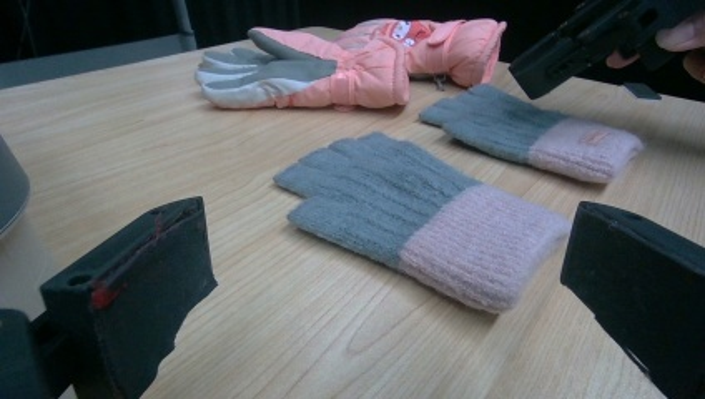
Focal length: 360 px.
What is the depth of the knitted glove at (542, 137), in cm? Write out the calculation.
True size ≈ 14.8 cm
Edge pixels: (435, 102), (625, 165)
Size in the image = √((625 − 435)² + (165 − 102)²) = 200 px
Distance = focal length × true size / size in the image = 360 × 14.8 / 200 = 26.6 cm
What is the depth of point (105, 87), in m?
0.385
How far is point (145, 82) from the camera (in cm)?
39.9
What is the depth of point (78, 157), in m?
0.263
